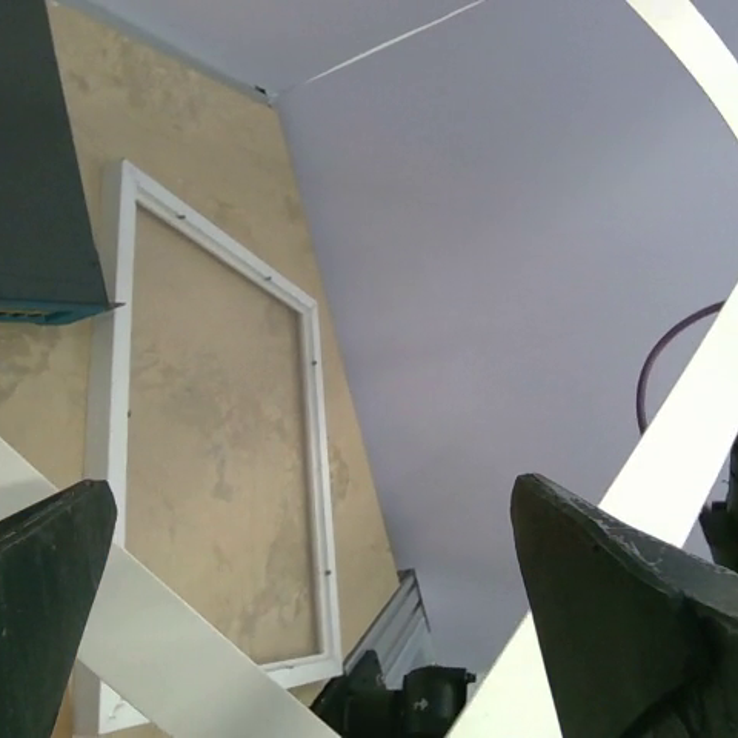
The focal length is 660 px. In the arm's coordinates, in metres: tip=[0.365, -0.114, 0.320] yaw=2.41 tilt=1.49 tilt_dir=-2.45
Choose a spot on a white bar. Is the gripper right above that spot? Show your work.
White bar: at (664, 480)
Where the gripper would land: left of the image
Gap right in the image ~ 0.121 m
Gap up in the image ~ 0.035 m
Image right, in the arm's axes = (cos(yaw), sin(yaw)) = (cos(2.41), sin(2.41)) = (-0.744, 0.668)
Image up, in the arm's axes = (-sin(yaw), cos(yaw)) = (-0.668, -0.744)
Move = gap right * image right + gap up * image up = 0.121 * (-0.744, 0.668) + 0.035 * (-0.668, -0.744) = (-0.113, 0.055) m
Target = tip + move = (0.365, -0.114) + (-0.113, 0.055) = (0.252, -0.059) m
Distance to move = sqrt((-0.113)**2 + 0.055**2) = 0.126 m
Lined up (within 0.02 m)? 0.126 >= 0.02, so no
